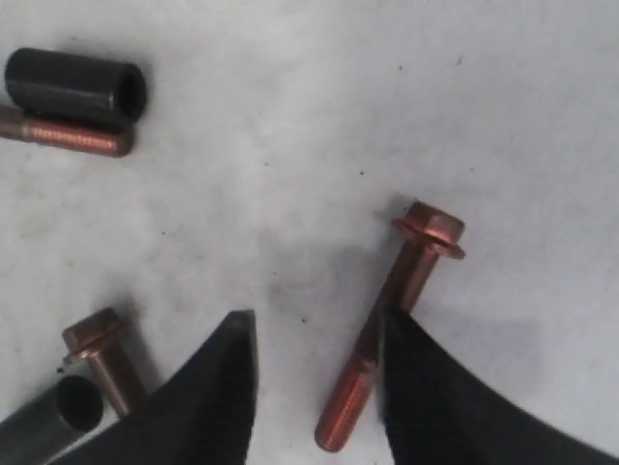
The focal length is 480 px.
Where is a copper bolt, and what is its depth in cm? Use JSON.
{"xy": [91, 339], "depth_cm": 13.6}
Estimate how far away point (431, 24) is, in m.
0.14
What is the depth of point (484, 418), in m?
0.07
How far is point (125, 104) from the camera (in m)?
0.14
